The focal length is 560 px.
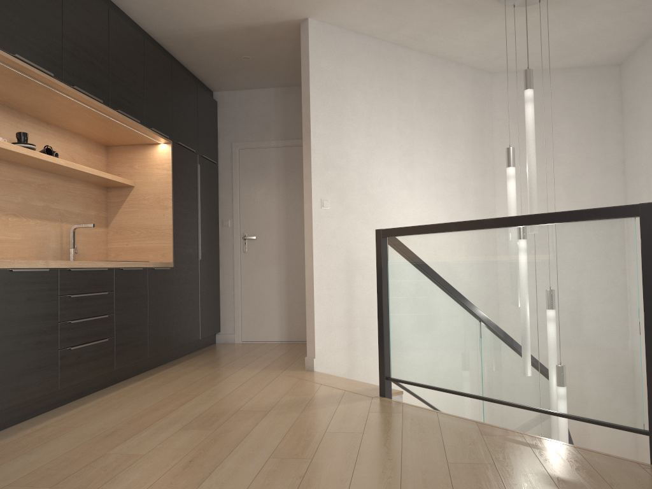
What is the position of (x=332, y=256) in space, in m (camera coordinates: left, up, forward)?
(-0.05, -0.09, 4.38)

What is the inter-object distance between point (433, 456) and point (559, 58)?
4373mm

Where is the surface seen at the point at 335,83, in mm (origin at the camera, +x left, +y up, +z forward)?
(-73, 1280, 4476)

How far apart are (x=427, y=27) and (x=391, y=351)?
2716mm

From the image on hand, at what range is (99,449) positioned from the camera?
2.48 meters

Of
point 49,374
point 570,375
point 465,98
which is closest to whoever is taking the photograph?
point 570,375

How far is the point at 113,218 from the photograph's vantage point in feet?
16.1

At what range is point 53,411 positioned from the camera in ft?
10.4

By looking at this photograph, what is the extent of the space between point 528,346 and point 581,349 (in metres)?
0.25

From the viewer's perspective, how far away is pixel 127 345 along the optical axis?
3.99 m

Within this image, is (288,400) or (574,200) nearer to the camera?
(288,400)

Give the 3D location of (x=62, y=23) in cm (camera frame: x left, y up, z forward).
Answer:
(156, 130, 333)

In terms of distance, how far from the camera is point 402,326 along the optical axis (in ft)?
10.7

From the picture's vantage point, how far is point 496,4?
13.7ft

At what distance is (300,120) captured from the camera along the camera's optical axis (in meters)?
5.96

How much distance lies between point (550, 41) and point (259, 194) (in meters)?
3.12

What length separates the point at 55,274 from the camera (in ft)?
10.5

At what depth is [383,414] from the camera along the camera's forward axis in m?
2.96

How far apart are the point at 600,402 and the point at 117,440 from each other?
84.1 inches

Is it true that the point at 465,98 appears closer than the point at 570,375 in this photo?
No

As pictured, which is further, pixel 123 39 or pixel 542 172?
pixel 542 172

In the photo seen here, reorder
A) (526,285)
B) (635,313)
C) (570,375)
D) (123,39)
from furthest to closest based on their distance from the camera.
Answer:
(123,39), (526,285), (570,375), (635,313)

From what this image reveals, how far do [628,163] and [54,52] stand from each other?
496cm
